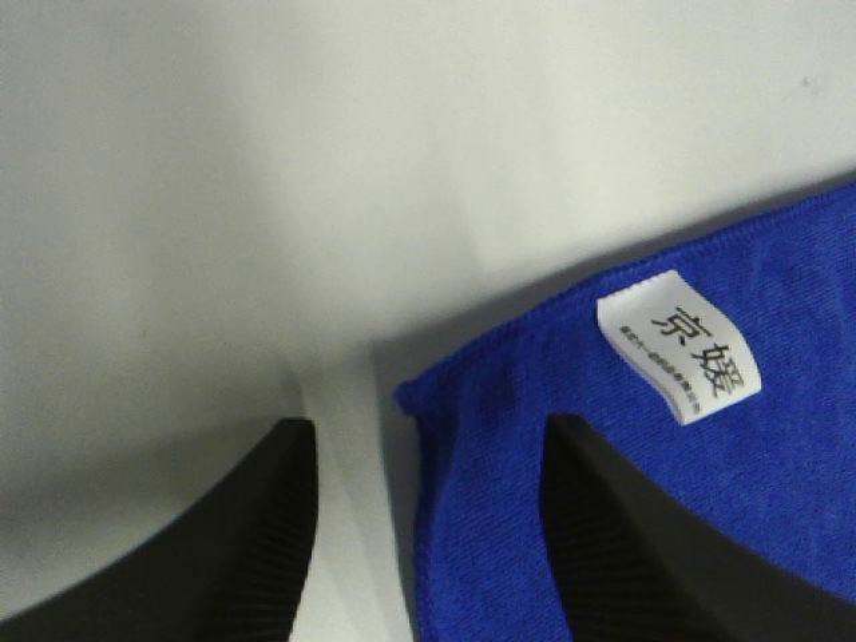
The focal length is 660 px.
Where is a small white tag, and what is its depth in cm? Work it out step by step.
Location: (664, 328)
Edge pixels: (630, 287), (733, 403)
Size in pixels = sqrt((733 - 630)^2 + (403 - 287)^2) = 155 px
Actual size: about 3.3 cm
Distance from the camera = focal length * actual size / size in pixels = 660 * 3.3 / 155 = 14.1 cm
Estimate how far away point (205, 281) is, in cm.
11.6
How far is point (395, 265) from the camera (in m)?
0.133
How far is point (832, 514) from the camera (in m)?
0.203
